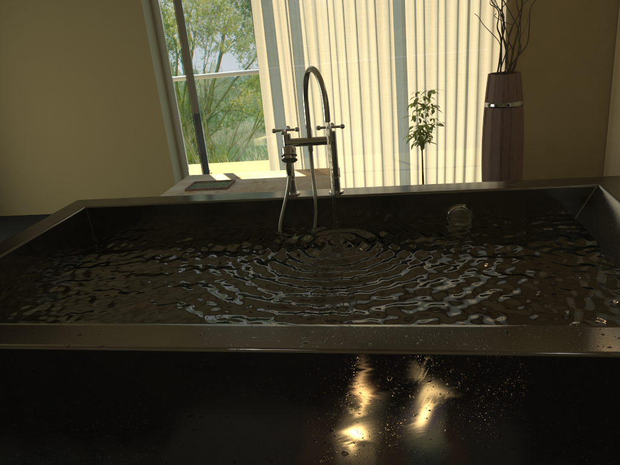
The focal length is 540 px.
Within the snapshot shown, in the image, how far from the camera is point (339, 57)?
3.84 m

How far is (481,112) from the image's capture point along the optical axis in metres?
3.81

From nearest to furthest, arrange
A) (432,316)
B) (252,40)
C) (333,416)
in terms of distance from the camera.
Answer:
(333,416)
(432,316)
(252,40)

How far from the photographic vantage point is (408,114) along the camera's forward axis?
391cm

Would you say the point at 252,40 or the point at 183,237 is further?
the point at 252,40

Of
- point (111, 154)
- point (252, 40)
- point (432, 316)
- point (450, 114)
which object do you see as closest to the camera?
point (432, 316)

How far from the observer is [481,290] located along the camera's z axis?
1408 millimetres

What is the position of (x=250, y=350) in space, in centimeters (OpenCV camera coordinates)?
(-12, 24, 104)

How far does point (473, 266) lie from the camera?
1547 millimetres

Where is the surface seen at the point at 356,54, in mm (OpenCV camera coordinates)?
(331, -1217, 3841)

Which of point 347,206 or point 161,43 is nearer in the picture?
point 347,206

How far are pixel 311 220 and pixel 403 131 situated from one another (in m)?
2.22

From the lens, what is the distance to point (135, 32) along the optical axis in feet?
13.4

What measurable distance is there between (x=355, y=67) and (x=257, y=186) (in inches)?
46.2

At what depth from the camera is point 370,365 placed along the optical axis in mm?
1009

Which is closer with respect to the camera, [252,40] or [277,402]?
[277,402]

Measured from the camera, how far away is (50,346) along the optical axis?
1123mm

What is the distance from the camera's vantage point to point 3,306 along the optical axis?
1.60 metres

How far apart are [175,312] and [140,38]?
3238 mm

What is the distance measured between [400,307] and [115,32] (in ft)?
11.9

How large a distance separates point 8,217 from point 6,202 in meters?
0.13

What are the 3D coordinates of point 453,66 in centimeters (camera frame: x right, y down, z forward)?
(101, -110, 376)

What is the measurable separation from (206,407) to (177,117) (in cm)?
366
